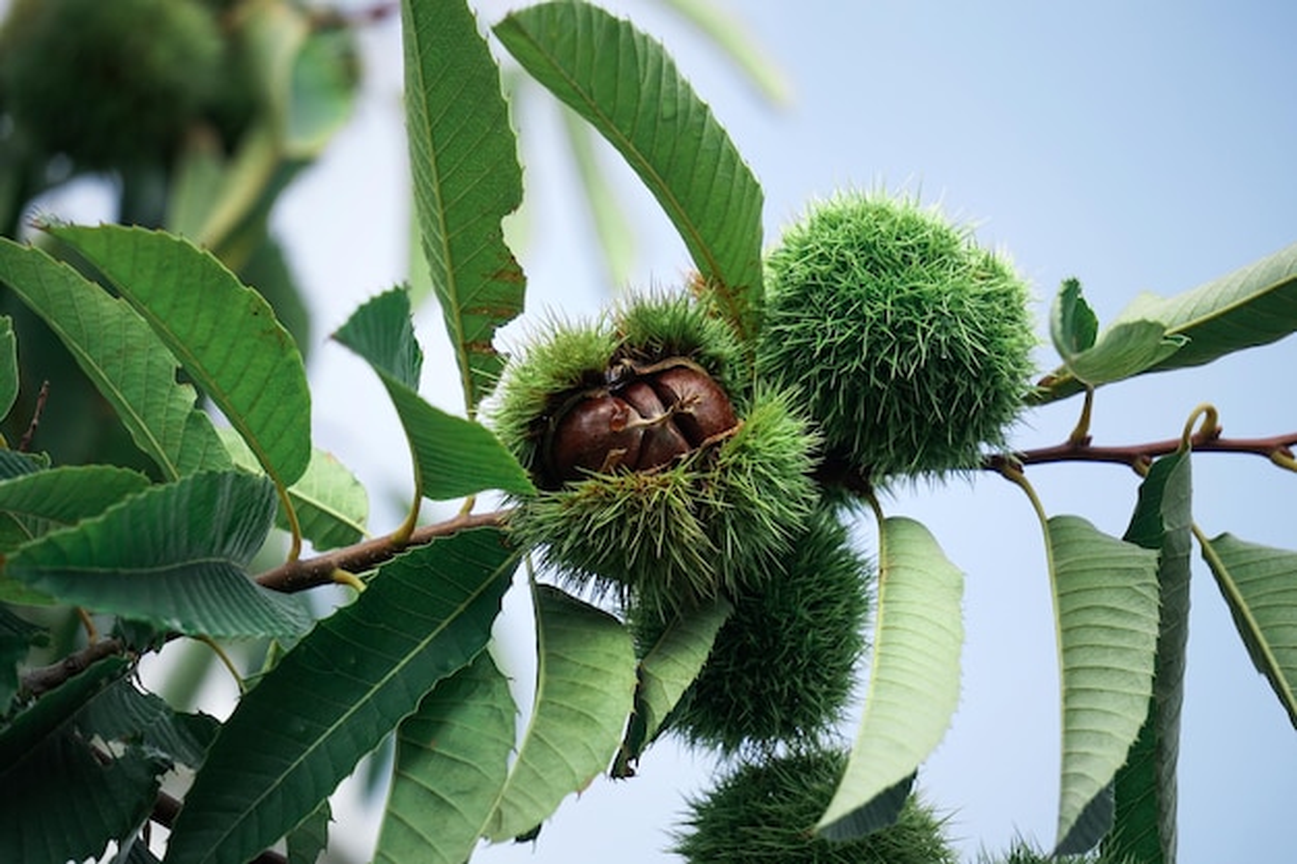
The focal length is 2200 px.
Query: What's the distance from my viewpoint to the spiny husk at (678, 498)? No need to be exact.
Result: 47cm
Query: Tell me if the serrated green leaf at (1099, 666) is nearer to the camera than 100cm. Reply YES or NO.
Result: YES
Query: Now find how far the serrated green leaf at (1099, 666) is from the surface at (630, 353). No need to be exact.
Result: 12cm
